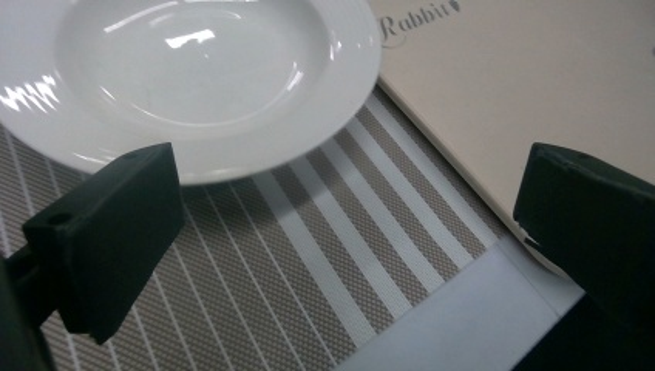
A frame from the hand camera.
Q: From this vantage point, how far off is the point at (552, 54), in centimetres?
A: Roughly 27 centimetres.
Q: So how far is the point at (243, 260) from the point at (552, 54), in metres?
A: Close to 0.29 metres.
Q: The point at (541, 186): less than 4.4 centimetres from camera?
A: No
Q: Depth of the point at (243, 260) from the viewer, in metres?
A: Close to 0.16 metres.
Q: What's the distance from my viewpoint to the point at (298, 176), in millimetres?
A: About 191 millimetres.
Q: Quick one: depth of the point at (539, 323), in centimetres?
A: Maybe 17 centimetres.
